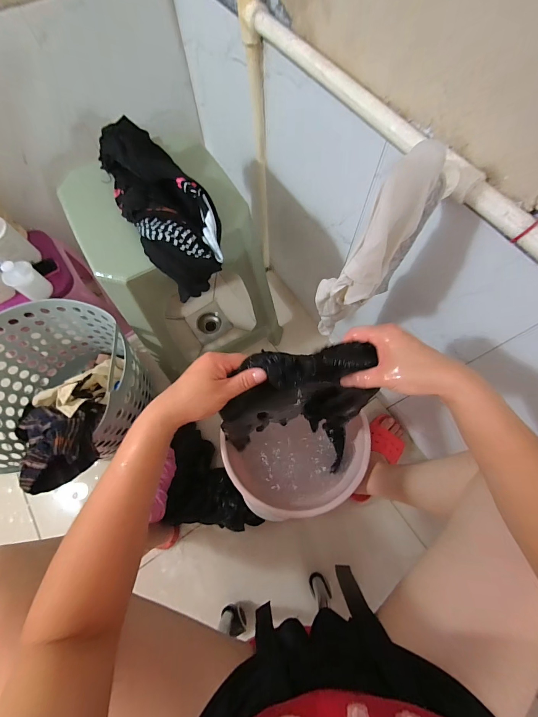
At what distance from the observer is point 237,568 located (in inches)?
31.09

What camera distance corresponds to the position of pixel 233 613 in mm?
699

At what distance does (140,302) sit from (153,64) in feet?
2.16

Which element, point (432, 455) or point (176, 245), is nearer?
point (176, 245)

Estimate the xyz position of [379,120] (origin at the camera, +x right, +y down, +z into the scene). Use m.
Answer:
(0.142, -0.305, 0.390)

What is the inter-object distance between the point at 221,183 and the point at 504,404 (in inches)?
21.35

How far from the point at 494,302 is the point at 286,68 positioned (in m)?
0.50

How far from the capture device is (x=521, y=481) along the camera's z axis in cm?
29.1

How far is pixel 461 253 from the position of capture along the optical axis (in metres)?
0.42

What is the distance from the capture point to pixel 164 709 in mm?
345

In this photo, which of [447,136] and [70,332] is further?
[70,332]

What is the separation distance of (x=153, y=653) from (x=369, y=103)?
737mm

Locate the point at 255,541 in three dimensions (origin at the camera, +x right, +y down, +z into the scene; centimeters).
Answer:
(-3.7, 48.5, 80.4)

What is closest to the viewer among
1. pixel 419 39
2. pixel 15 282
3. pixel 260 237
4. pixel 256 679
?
pixel 419 39

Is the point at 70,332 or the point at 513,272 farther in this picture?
the point at 70,332

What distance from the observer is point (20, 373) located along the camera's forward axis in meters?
0.82

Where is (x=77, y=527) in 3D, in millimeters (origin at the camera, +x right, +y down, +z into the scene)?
(-184, 163, 292)

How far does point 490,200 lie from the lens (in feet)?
1.09

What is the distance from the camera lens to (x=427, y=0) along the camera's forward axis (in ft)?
1.01

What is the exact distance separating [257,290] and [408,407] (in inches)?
20.96

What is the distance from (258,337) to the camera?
915mm

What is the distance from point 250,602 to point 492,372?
0.76 m

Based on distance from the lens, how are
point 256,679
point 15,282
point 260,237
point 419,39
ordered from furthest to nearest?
1. point 260,237
2. point 15,282
3. point 256,679
4. point 419,39
